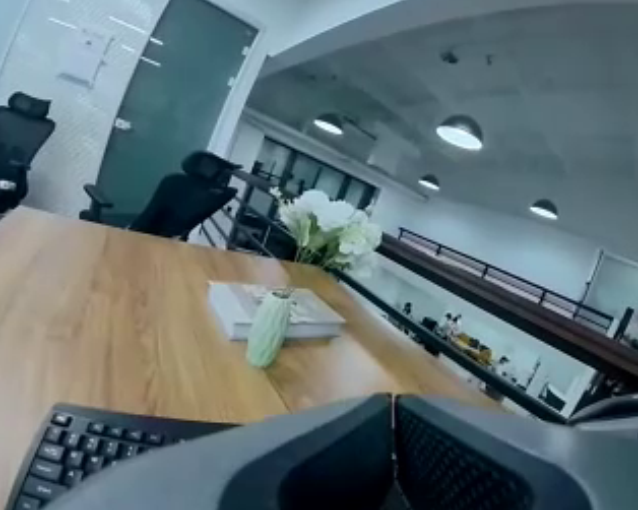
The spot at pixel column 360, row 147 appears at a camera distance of 550.7 cm.
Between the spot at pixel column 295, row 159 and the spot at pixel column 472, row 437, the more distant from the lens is the spot at pixel column 295, row 159.
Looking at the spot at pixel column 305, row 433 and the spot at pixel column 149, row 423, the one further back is the spot at pixel column 149, row 423.
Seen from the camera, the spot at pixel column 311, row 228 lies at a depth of 43.8 cm.
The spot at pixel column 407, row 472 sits 9.0 cm from the camera.
